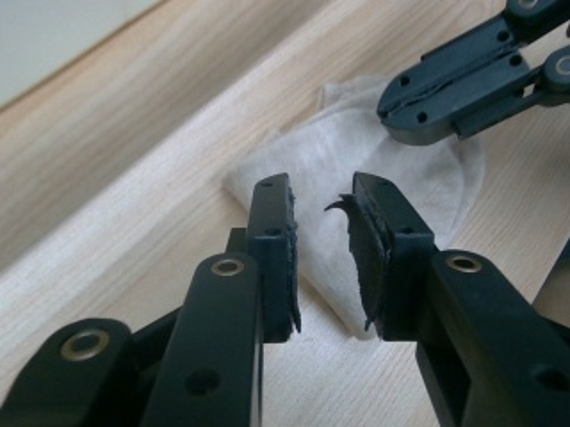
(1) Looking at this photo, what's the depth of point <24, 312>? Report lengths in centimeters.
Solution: ~12.8 centimeters.
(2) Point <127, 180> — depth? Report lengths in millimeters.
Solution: ~145 millimeters.
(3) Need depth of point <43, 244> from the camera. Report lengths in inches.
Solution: ~5.3 inches.
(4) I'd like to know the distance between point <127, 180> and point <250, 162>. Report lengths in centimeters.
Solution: ~4.6 centimeters.
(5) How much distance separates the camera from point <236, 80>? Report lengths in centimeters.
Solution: ~16.5 centimeters.
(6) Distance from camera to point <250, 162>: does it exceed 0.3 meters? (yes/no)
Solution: No.
